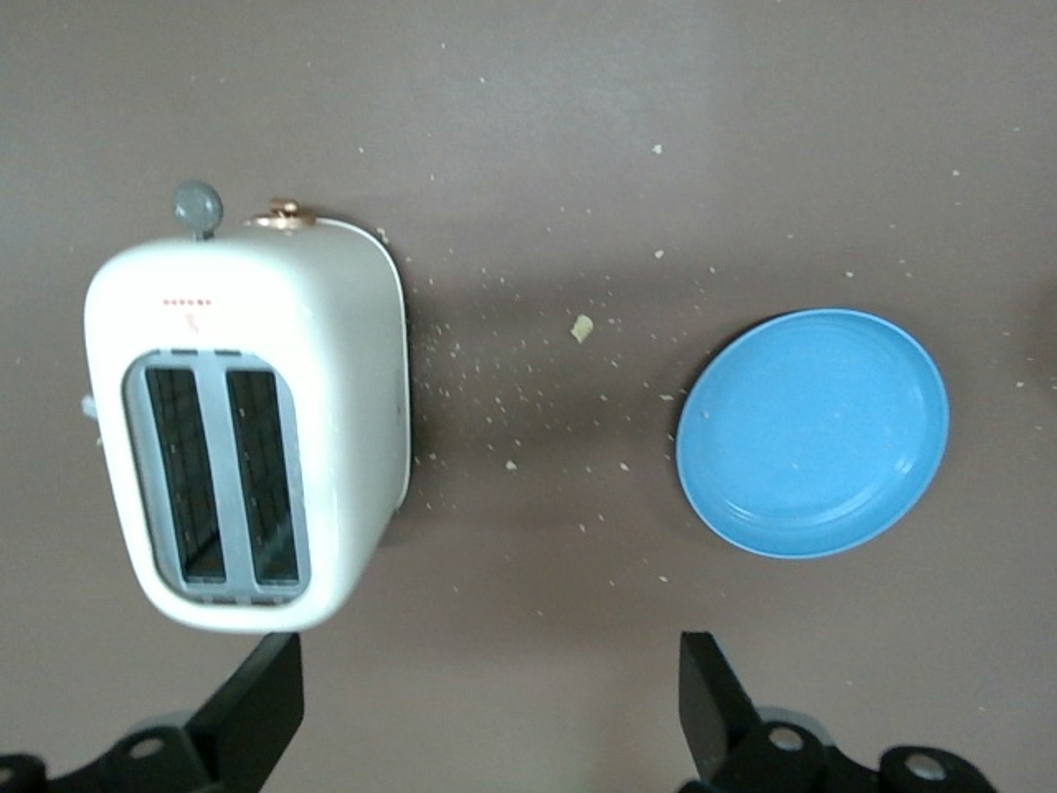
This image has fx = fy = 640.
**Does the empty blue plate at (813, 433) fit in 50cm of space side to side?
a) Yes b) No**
a

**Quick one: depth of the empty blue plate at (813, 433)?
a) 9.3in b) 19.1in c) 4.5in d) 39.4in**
b

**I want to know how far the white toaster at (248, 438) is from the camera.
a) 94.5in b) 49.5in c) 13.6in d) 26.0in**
c

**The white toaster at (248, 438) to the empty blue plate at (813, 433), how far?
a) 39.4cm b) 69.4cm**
a

